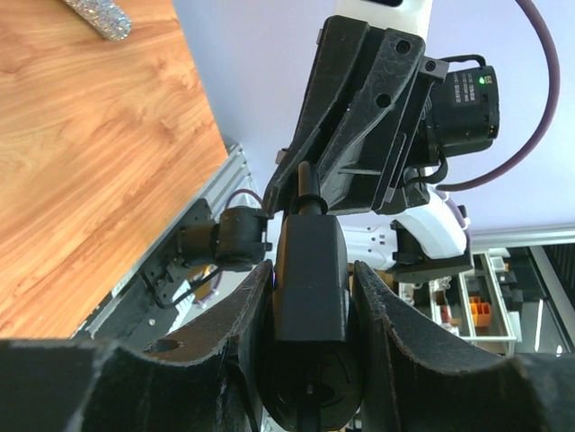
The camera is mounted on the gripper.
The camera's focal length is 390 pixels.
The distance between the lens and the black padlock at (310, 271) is 10.7 centimetres.
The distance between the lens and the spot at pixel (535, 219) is 78.2 centimetres.
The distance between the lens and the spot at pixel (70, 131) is 45.2 centimetres.
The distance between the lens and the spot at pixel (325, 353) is 9.3 centimetres.
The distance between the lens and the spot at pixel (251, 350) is 8.0 centimetres.
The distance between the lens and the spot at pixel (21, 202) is 39.1 centimetres.
